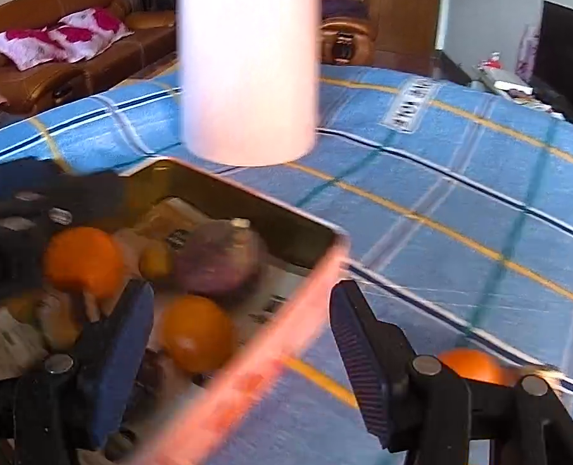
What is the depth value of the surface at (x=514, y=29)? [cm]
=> 213.2 cm.
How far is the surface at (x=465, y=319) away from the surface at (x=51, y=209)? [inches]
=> 8.8 in.
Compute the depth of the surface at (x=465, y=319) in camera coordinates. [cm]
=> 21.7 cm.
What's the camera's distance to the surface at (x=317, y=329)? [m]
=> 0.212 m.
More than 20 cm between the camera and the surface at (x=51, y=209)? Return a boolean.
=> False
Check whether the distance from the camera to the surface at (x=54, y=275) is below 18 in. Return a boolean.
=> True
